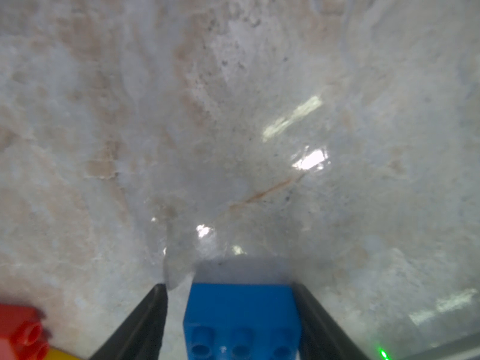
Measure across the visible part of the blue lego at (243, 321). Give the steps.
Physical size ≈ 4.5 cm
Edges: (183, 321), (300, 321)
Apparent size = 300 - 183 = 117 px
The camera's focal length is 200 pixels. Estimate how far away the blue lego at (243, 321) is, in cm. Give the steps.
Distance from the camera = focal length * physical size / apparent size = 200 * 4.5 / 117 = 7.7 cm
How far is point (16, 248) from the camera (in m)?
0.096
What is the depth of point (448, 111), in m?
0.066
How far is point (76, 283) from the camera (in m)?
0.102
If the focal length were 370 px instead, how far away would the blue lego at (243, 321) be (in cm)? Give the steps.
Distance from the camera = focal length * physical size / apparent size = 370 * 4.5 / 117 = 14.2 cm
